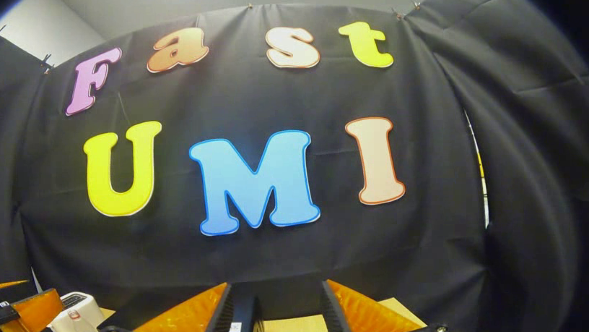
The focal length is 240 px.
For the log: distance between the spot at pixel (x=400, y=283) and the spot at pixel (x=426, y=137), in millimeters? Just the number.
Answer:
553
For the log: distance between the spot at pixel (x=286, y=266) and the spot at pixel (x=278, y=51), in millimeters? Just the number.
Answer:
771
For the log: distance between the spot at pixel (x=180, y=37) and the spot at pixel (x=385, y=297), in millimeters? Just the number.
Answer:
1269
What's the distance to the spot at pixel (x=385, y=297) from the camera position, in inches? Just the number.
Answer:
23.5
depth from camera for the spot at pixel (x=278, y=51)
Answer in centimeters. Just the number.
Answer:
70.9
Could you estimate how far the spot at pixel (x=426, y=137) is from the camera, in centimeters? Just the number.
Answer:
69.4
